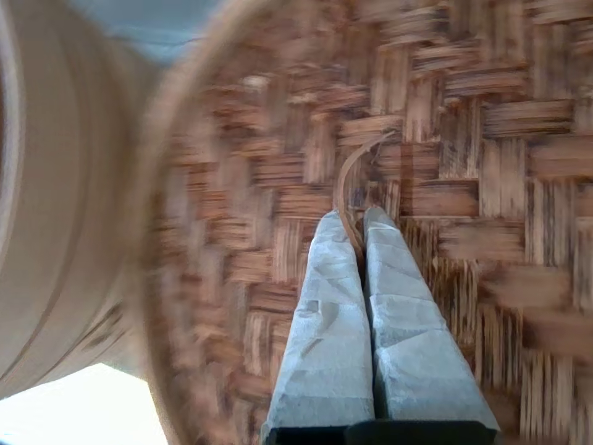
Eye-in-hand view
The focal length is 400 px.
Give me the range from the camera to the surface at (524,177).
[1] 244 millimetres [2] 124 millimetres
[2]
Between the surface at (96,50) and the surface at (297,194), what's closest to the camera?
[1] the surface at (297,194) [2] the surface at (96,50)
[1]
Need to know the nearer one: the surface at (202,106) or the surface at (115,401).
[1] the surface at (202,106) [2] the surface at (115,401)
[1]
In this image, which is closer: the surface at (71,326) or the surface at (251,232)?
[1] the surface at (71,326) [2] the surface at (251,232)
[2]
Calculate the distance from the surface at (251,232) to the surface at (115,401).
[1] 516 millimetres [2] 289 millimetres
[2]
